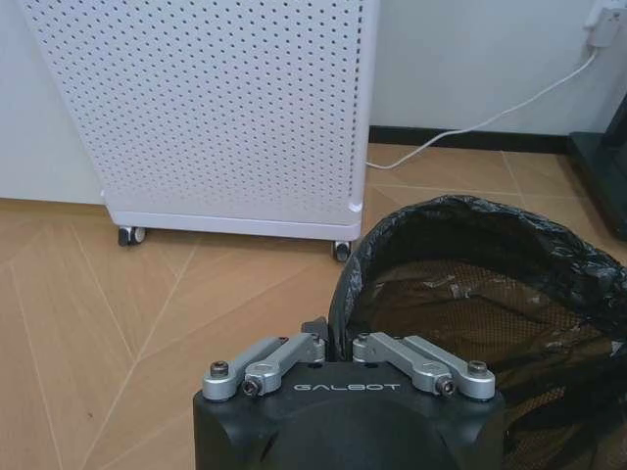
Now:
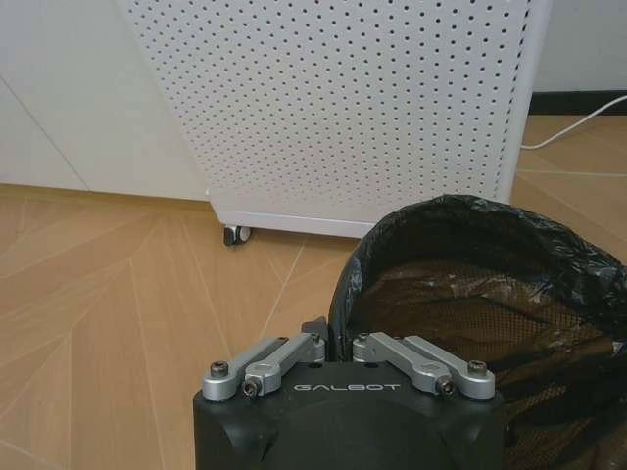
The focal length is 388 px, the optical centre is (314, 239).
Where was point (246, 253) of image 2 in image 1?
[141, 253]
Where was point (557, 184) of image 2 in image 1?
[403, 195]
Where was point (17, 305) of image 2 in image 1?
out of view
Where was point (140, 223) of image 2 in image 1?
[22, 229]
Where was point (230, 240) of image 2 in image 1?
[125, 241]
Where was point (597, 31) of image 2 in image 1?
[424, 85]
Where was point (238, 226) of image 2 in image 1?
[133, 227]
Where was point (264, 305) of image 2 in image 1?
[159, 296]
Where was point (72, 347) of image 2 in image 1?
out of view
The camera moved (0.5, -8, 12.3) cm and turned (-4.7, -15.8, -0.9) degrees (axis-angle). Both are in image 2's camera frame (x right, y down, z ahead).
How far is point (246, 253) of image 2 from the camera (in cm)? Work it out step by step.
In image 1: (141, 253)
Lens distortion: small
Corrected for the turn = (141, 253) rotated by (4.7, 15.8, 0.9) degrees = (258, 219)
Parallax in y = 219 − 253 = -34 px
Pixels from centre = 219 − 239 = -20 px
Depth = (focal length × move down − pixels from centre × move ahead) ÷ parallax = (388 × (-8) − (-20) × 12.3) ÷ (-34) = (-3104 − (-246)) ÷ (-34) = -2858 ÷ (-34) = 84.1 cm
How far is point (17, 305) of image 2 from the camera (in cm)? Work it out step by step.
In image 1: out of view, so can't triangulate
Depth ≈ 87.0 cm
